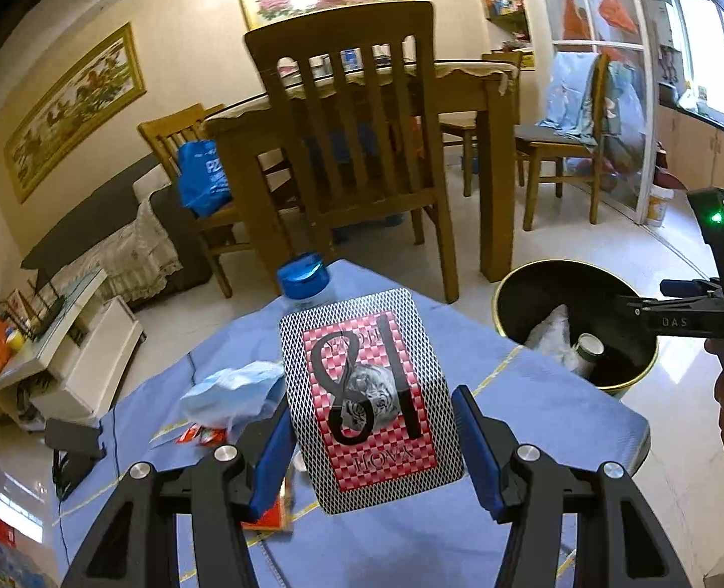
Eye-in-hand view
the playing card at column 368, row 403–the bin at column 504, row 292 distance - 36.2 cm
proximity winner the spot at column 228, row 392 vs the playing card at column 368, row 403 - the playing card at column 368, row 403
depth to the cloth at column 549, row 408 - 21.3 cm
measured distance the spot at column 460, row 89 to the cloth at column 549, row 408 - 79.2 cm
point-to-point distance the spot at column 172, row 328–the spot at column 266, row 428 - 152.5 cm
